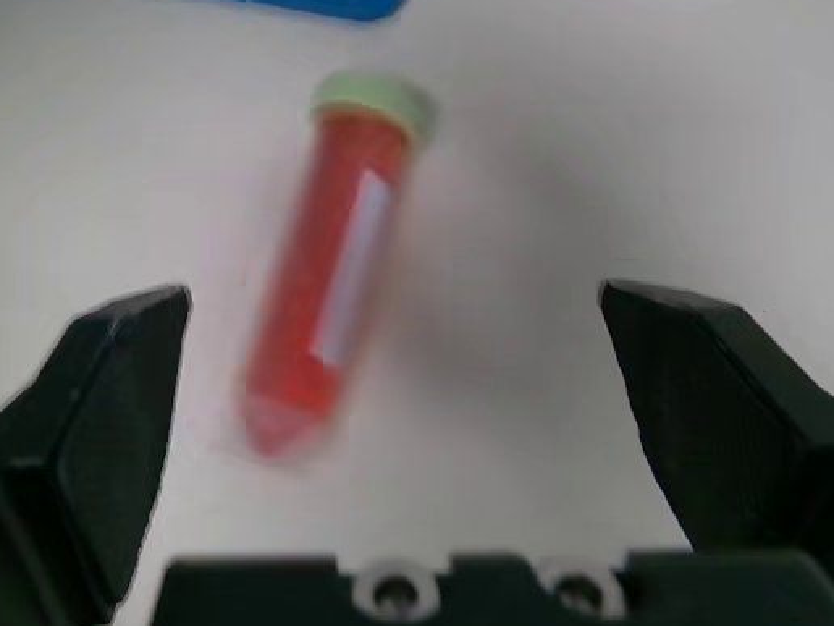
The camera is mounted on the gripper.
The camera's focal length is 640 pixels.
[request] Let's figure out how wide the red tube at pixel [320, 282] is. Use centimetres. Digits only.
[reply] 2.8
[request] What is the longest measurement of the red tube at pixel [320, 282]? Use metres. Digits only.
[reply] 0.116
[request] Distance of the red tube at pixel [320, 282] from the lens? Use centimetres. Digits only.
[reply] 17.7
